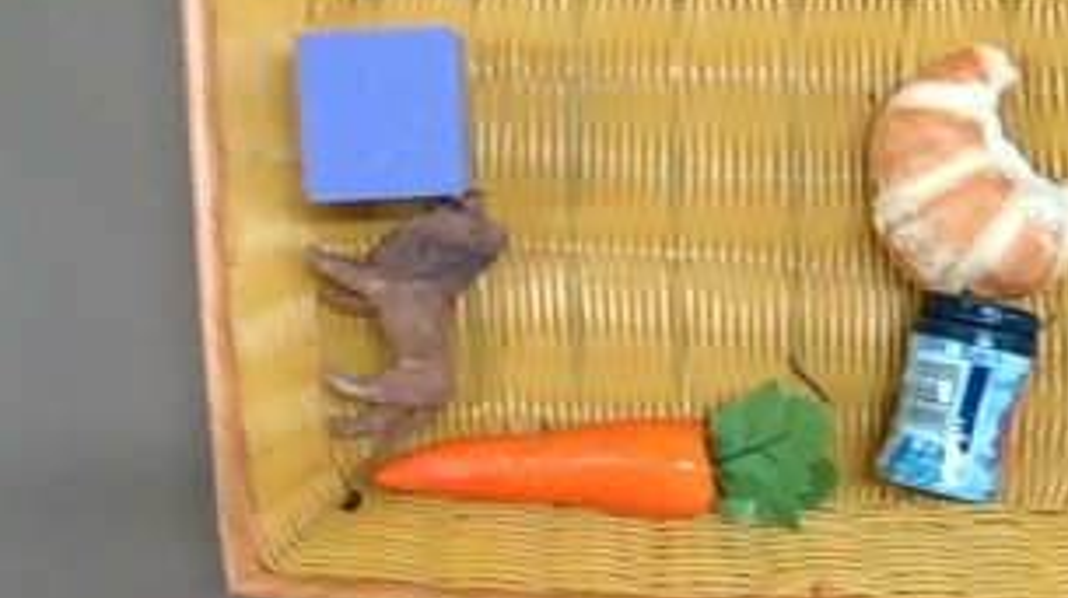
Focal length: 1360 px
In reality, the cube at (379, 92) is 6.2 cm wide.
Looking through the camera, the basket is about 54.8 cm away.
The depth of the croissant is 51.3 cm.
